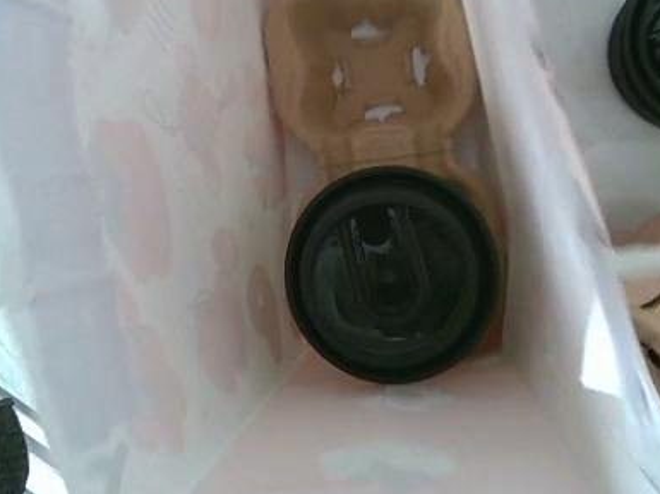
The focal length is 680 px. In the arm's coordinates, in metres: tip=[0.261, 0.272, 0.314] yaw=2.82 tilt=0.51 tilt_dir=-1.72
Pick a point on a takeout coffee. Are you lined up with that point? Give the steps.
Takeout coffee: at (391, 275)
Where the gripper would land: (395, 289)
Error right in the picture ≈ -0.002 m
Error up in the picture ≈ 0.006 m
Picture right, in the arm's axes = (cos(yaw), sin(yaw)) = (cos(2.82), sin(2.82)) = (-0.949, 0.316)
Picture up, in the arm's axes = (-sin(yaw), cos(yaw)) = (-0.316, -0.949)
Move = error right × picture right + error up × picture up = -0.002 × (-0.949, 0.316) + 0.006 × (-0.316, -0.949) = (0.000, -0.006) m
New position = tip + move = (0.261, 0.272) + (0.000, -0.006) = (0.261, 0.266) m
Distance to move = √(0.000² + (-0.006)²) = 0.006 m
Lined up (within 0.02 m)? 0.006 < 0.02, so yes
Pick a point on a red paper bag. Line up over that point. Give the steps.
Red paper bag: at (93, 196)
Where the gripper would land: (395, 289)
Error right in the picture ≈ -0.082 m
Error up in the picture ≈ 0.037 m
Picture right, in the arm's axes = (cos(yaw), sin(yaw)) = (cos(2.82), sin(2.82)) = (-0.949, 0.316)
Picture up, in the arm's axes = (-sin(yaw), cos(yaw)) = (-0.316, -0.949)
Move = error right × picture right + error up × picture up = -0.082 × (-0.949, 0.316) + 0.037 × (-0.316, -0.949) = (0.066, -0.061) m
New position = tip + move = (0.261, 0.272) + (0.066, -0.061) = (0.327, 0.211) m
Distance to move = √(0.066² + (-0.061)²) = 0.090 m
Lined up already (within 0.02 m)? 0.090 ≥ 0.02, so no
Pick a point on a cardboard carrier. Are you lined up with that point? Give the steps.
Cardboard carrier: at (367, 57)
Where the gripper would land: (395, 289)
Error right in the picture ≈ -0.017 m
Error up in the picture ≈ 0.121 m
Picture right, in the arm's axes = (cos(yaw), sin(yaw)) = (cos(2.82), sin(2.82)) = (-0.949, 0.316)
Picture up, in the arm's axes = (-sin(yaw), cos(yaw)) = (-0.316, -0.949)
Move = error right × picture right + error up × picture up = -0.017 × (-0.949, 0.316) + 0.121 × (-0.316, -0.949) = (-0.022, -0.120) m
New position = tip + move = (0.261, 0.272) + (-0.022, -0.120) = (0.239, 0.152) m
Distance to move = √((-0.022)² + (-0.120)²) = 0.122 m
Lined up (within 0.02 m)? 0.122 ≥ 0.02, so no
